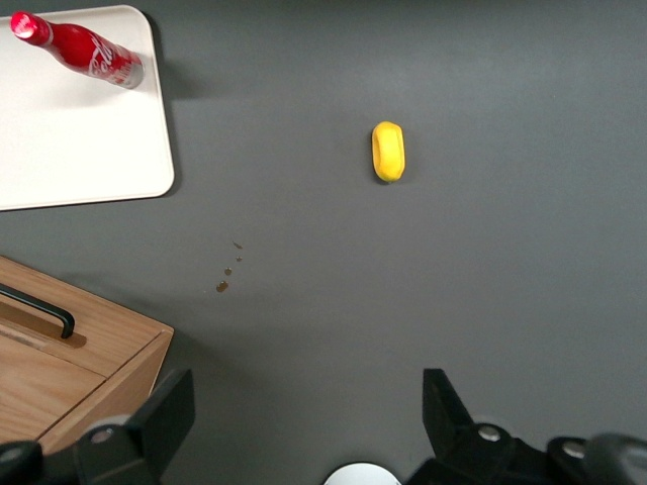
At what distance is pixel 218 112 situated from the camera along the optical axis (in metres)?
0.567

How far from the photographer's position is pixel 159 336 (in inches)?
23.59

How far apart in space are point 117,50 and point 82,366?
1.309 ft

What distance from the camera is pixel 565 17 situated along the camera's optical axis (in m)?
0.536

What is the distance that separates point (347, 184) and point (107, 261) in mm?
399

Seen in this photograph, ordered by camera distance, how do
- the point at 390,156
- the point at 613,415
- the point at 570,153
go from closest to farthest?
the point at 390,156 → the point at 570,153 → the point at 613,415

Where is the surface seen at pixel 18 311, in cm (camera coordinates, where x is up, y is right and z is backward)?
(-9.1, -41.0, -51.1)

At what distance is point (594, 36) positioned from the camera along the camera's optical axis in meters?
0.540

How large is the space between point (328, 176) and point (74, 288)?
443 millimetres

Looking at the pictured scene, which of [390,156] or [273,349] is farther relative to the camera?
[273,349]

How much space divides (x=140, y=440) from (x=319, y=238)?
0.505m

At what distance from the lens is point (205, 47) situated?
1.801 feet

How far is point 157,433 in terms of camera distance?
0.365 ft

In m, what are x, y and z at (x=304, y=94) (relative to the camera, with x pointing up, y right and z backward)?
(0.214, -0.034, -0.560)

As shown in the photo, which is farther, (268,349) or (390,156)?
(268,349)

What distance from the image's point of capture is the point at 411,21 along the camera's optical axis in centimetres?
53.9

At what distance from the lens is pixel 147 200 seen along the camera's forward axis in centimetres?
59.6

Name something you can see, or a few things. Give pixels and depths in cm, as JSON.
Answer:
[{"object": "tray", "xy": [72, 152], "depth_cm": 58.0}]
